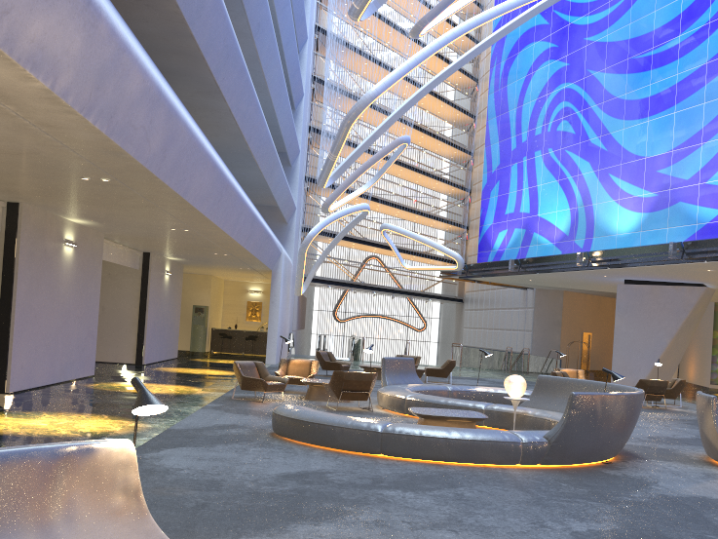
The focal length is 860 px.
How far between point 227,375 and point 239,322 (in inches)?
756

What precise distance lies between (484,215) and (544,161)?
5520mm

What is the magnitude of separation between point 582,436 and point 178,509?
18.8 feet

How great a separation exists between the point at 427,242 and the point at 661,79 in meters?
12.7

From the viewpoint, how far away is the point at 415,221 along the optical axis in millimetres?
58290

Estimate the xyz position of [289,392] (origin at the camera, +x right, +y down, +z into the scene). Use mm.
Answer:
(-1589, 2823, 19720)

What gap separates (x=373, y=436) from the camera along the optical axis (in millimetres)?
10711

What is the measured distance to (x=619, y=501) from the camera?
8.84 m

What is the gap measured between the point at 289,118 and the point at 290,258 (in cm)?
837

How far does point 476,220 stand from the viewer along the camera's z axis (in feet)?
192

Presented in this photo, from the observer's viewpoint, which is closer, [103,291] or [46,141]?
[46,141]

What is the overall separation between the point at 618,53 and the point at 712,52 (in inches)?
206

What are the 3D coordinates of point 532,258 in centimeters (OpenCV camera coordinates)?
(671, -40, 3349)

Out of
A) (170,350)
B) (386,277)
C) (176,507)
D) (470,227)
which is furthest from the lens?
(470,227)

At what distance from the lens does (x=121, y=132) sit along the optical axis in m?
9.53

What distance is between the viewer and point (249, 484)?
27.6ft

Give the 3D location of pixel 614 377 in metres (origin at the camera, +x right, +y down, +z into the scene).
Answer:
(3.46, 1.47, 11.64)

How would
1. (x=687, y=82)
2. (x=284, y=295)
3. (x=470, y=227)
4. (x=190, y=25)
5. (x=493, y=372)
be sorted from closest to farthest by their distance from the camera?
(x=190, y=25) < (x=687, y=82) < (x=284, y=295) < (x=493, y=372) < (x=470, y=227)

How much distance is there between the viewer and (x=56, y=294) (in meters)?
17.7

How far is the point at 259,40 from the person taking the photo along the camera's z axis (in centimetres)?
2240

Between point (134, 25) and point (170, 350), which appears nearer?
point (134, 25)

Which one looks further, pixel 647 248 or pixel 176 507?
pixel 647 248

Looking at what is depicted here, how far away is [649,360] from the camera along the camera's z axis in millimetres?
32376
